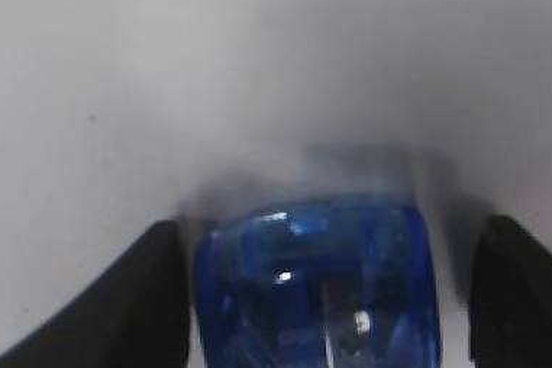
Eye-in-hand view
Input: From the tips of the fingers, how far is it to the blue pencil sharpener at (x=319, y=326) in meters? Return JSON.
Output: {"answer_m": 0.019}
